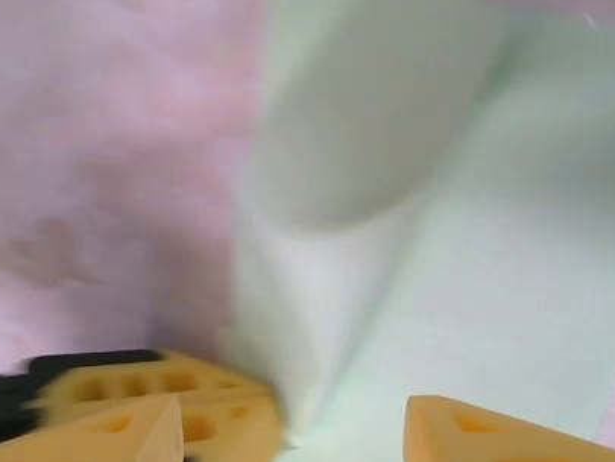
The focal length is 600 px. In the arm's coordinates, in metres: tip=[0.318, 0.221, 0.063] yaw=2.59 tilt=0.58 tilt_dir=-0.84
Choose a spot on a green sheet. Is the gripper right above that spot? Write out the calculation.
Green sheet: at (512, 304)
Where the gripper would land: (423, 285)
Error right in the picture ≈ 0.020 m
Error up in the picture ≈ 0.000 m
Picture right, in the arm's axes = (cos(yaw), sin(yaw)) = (cos(2.59), sin(2.59)) = (-0.852, 0.524)
Picture up, in the arm's axes = (-sin(yaw), cos(yaw)) = (-0.524, -0.852)
Move = error right × picture right + error up × picture up = 0.020 × (-0.852, 0.524) + 0.000 × (-0.524, -0.852) = (-0.017, 0.010) m
New position = tip + move = (0.318, 0.221) + (-0.017, 0.010) = (0.301, 0.231) m
Length of the move = √((-0.017)² + 0.010²) = 0.01972 m
Lined up (within 0.02 m)? 0.01972 < 0.02, so yes
